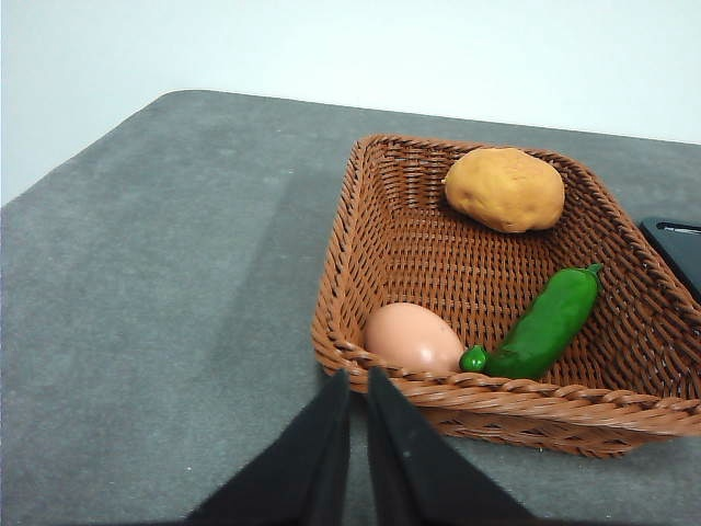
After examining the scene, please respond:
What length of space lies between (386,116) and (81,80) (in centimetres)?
42.2

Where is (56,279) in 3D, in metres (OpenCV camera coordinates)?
(-0.194, 0.010, 0.322)

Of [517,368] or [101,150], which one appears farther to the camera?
[101,150]

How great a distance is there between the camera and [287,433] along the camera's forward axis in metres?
0.09

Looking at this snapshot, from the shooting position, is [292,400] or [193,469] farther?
[292,400]

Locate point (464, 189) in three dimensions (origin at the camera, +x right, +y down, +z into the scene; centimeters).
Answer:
(8.2, -5.8, 38.5)

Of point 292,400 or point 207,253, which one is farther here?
point 207,253

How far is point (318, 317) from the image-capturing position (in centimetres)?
22.6

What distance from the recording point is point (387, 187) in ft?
1.39

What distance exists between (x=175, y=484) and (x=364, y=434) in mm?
88

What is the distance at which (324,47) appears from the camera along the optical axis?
26.03 inches

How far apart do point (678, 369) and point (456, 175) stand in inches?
8.15

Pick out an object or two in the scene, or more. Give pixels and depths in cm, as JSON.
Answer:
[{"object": "wicker basket", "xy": [362, 235], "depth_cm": 31.2}, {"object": "orange-yellow fruit", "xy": [504, 190], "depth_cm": 37.1}, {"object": "pale egg", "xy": [415, 339], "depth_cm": 24.0}, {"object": "green pepper", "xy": [542, 322], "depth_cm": 27.5}]

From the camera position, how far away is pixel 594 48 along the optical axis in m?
0.65

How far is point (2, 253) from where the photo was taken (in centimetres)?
33.9

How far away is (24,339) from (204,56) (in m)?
0.51

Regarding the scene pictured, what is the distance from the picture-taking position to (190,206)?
0.42m

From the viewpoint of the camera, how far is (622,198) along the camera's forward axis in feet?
1.72
